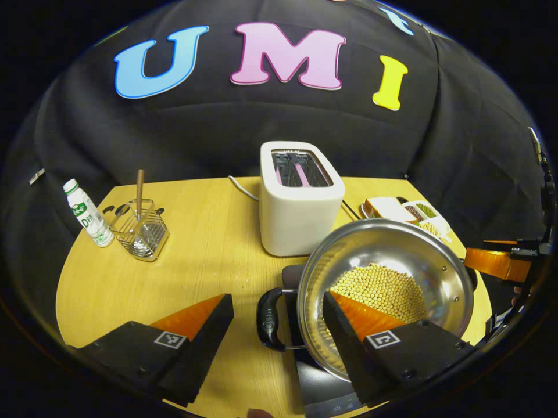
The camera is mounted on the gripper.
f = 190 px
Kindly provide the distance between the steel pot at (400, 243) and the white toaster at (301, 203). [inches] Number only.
7.6
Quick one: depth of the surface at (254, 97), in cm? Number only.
47.3
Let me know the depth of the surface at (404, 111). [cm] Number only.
54.1
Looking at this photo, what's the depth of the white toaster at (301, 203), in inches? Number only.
10.0
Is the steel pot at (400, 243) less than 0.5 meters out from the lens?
yes
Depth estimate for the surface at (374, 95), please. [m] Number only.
0.495
